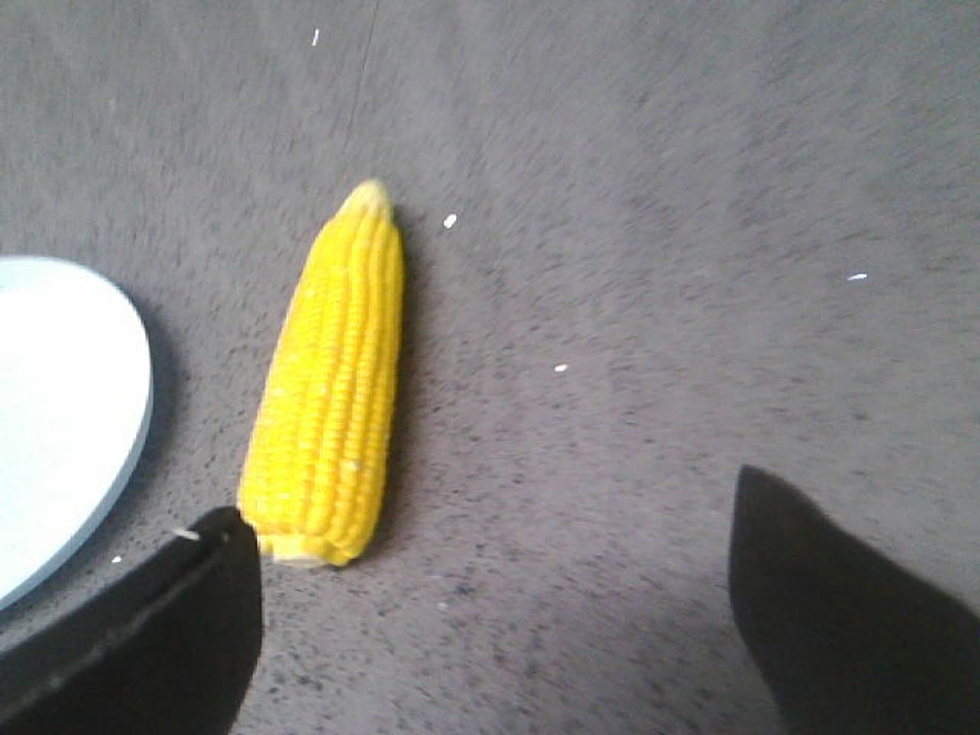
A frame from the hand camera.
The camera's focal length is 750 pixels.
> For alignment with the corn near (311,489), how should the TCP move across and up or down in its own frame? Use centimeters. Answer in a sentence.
It's 6.4 cm left and 6.5 cm down in the gripper's frame.
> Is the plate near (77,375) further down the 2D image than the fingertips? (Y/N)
N.
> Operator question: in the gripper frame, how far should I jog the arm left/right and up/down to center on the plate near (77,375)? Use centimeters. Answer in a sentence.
Shift 19.1 cm left and 6.2 cm down.
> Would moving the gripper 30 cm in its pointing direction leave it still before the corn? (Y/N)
N
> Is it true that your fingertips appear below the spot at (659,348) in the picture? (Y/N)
Y.
